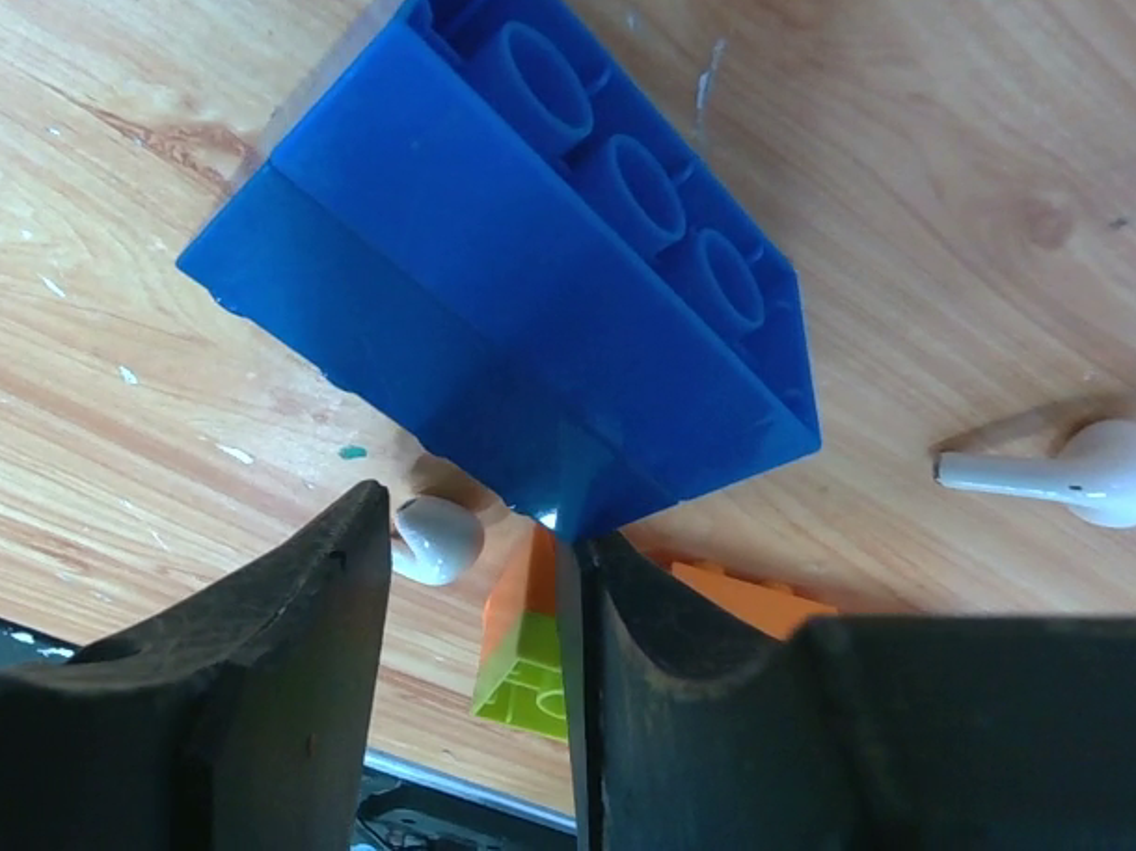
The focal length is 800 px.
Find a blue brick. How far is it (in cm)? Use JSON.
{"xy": [522, 257], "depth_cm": 7.6}
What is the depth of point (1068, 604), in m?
0.162
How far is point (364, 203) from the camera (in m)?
0.073
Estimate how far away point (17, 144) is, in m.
0.113
